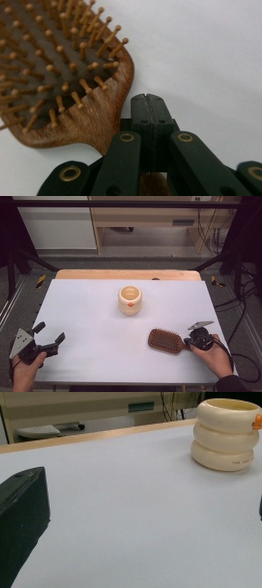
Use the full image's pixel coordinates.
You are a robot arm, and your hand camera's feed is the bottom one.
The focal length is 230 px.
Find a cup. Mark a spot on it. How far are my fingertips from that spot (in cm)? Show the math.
Where the fingertips would meet: pixel (149, 476), depth ≈ 11.4 cm
Cup: pixel (226, 433), depth ≈ 33.7 cm
Forward = object depth - fingertip depth = 33.7 - 11.4 = 22.3 cm
Right of the fingertips ≈ 13.2 cm
Down from the fingertips ≈ -4.9 cm
Distance = √(forward² + right² + down²) = √(22.3² + 13.2² + (-4.9)²) = 26.4 cm
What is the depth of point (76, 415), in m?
1.519
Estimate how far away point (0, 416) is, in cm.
128.7
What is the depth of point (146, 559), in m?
0.215
